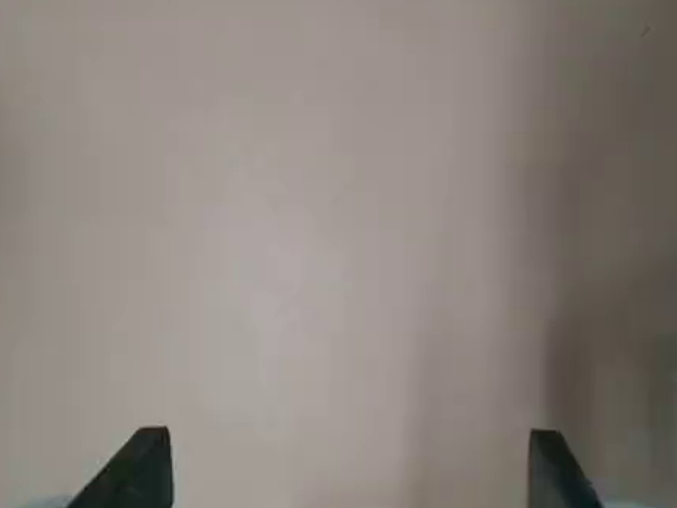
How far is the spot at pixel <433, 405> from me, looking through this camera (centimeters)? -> approx. 65.5 cm
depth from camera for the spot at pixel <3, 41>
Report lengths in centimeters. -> approx. 63.4 cm
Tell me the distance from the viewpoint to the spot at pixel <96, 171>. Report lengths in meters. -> approx. 0.648 m
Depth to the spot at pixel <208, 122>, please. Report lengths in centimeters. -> approx. 62.6 cm
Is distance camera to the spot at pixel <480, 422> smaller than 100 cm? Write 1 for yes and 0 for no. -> 1
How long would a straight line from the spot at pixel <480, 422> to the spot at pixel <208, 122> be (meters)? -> approx. 0.429 m
